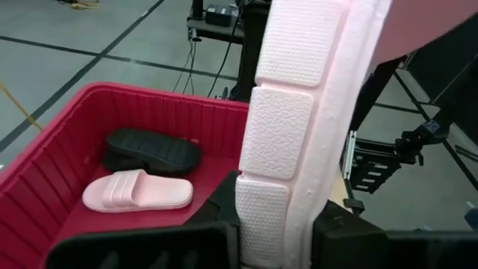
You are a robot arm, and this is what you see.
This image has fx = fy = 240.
- In the camera's frame, what displacement brings the bin at (45, 164) to where the black slide at (153, 152) is? Give left/right, up/down and forward/back. Answer in meters.
= right: 0.16; up: 0.01; forward: 0.15
- Is the black slide too wide to fit in a gripper that opens to 0.3 m? (Y/N)
= N
- Pretend the robot grabs the bin at (45, 164) and brings it to the sole. Does the gripper carry it left or right in the frame?
= right
